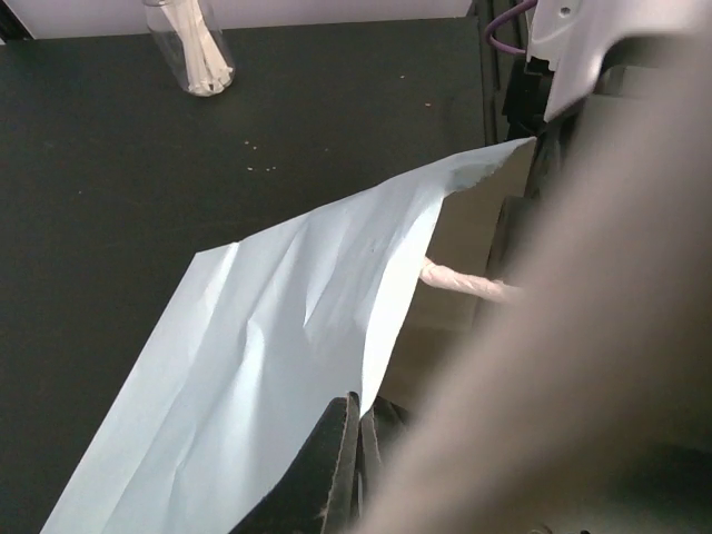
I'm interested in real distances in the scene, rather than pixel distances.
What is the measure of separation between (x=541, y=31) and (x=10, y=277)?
1.728ft

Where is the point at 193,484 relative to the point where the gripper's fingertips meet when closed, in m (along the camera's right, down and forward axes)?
(-0.116, 0.118, 0.209)

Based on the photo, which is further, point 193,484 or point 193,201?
point 193,201

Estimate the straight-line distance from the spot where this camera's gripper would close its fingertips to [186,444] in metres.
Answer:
0.272

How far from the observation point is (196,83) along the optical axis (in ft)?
1.735

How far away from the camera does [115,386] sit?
1.220 feet

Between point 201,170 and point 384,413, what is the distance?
0.460 m

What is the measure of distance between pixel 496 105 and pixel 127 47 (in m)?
0.519

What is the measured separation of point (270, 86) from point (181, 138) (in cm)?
12.6

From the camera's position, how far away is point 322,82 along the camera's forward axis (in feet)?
1.747

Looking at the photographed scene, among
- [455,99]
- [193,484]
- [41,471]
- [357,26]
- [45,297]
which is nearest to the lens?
[193,484]

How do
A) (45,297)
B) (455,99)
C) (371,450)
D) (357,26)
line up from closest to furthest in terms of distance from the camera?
(371,450)
(45,297)
(455,99)
(357,26)

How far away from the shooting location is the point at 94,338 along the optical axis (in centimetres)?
39.7

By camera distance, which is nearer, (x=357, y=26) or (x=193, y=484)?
(x=193, y=484)

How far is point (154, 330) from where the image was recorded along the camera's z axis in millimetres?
393

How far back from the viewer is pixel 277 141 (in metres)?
0.492

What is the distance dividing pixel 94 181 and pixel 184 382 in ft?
0.951

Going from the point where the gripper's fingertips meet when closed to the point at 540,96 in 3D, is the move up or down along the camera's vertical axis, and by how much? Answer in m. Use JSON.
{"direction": "up", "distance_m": 0.160}

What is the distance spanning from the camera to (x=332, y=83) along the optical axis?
529 mm

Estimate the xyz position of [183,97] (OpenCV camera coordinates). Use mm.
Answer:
(-220, -218, 548)

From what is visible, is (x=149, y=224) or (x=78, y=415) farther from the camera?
(x=149, y=224)

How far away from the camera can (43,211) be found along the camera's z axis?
480 millimetres

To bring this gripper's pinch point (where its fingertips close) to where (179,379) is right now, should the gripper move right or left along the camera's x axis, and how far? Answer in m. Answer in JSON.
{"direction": "left", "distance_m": 0.143}

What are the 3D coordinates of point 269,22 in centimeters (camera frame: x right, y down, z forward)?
(-13.1, -37.2, 65.2)

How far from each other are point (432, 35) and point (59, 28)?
0.596m

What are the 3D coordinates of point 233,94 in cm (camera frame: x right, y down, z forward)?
(-15.4, -21.9, 54.1)

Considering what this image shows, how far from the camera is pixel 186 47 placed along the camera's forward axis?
496 mm
